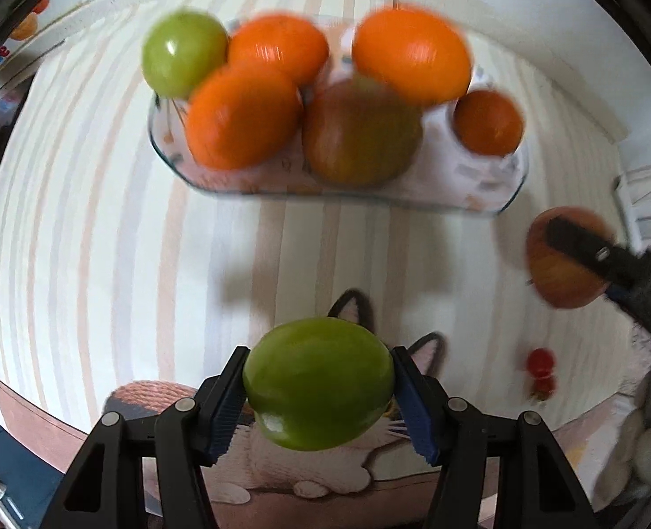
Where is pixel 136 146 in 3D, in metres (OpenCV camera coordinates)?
(-0.148, -0.096, 0.162)

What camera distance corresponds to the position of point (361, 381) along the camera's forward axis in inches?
3.43

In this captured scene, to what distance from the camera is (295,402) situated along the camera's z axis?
82mm

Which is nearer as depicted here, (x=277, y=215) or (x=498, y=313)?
(x=277, y=215)

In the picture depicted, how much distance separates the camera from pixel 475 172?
182 mm

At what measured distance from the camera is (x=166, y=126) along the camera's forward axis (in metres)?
0.15

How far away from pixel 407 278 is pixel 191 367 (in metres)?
0.17

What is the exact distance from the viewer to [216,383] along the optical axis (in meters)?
0.08

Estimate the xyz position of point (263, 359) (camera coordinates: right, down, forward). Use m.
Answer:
(-0.022, 0.033, 0.089)

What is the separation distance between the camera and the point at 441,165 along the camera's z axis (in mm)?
186

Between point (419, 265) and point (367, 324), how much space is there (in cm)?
5.8

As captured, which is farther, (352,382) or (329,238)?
(329,238)

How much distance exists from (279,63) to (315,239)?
0.12 meters

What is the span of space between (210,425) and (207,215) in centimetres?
14.2

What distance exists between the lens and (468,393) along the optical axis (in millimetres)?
197

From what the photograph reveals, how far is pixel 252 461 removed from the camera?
0.17 metres

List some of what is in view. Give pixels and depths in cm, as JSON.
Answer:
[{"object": "green fruit", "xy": [319, 383], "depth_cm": 8.3}, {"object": "patterned plate", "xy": [472, 190], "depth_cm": 17.6}, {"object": "brownish-green fruit", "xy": [361, 134], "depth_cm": 12.3}, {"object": "cat-print mat", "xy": [339, 468], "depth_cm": 17.9}]
